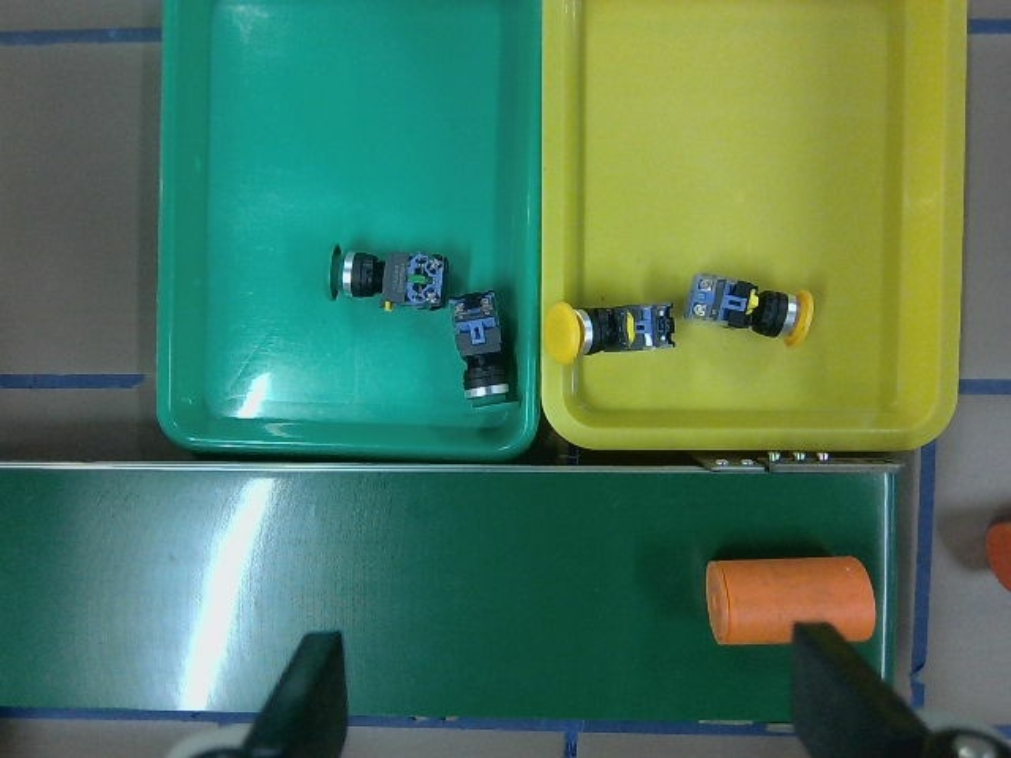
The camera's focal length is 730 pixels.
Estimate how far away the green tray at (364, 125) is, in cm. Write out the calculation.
Physical span ≈ 24.6 cm
Opposite edges: (161, 229), (537, 229)
Apparent span = 537 − 161 = 376 px
Distance = focal length × physical span / apparent span = 730 × 24.6 / 376 = 47.8 cm
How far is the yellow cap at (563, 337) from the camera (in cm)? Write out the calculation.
Physical span ≈ 3.8 cm
Opposite edges: (563, 302), (563, 363)
Apparent span = 363 − 302 = 61 px
Distance = focal length × physical span / apparent span = 730 × 3.8 / 61 = 45.5 cm
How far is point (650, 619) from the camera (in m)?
0.44
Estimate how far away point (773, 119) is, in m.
0.49
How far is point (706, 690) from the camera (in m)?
0.44
